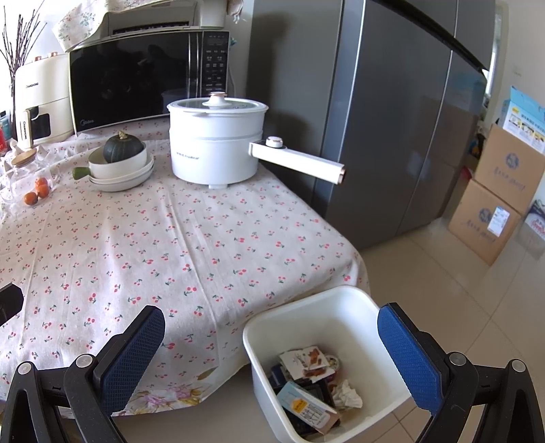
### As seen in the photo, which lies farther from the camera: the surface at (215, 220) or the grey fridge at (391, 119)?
The grey fridge at (391, 119) is more distant.

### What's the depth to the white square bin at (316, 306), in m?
0.350 metres, roughly.

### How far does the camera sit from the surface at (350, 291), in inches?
I'd estimate 13.9 inches.

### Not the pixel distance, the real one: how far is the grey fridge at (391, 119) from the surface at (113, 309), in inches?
It comes to 33.9 inches.

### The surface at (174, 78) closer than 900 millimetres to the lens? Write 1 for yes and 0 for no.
1

